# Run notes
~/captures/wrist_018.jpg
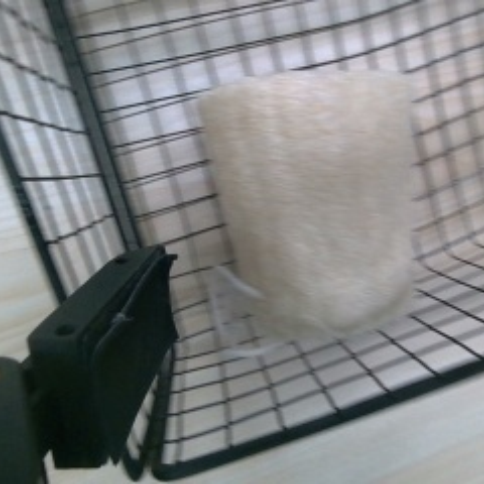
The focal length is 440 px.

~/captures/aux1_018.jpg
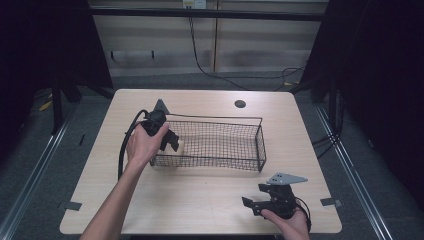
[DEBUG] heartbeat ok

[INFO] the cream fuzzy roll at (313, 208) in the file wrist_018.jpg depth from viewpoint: 116 mm
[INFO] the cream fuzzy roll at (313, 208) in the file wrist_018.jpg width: 58 mm
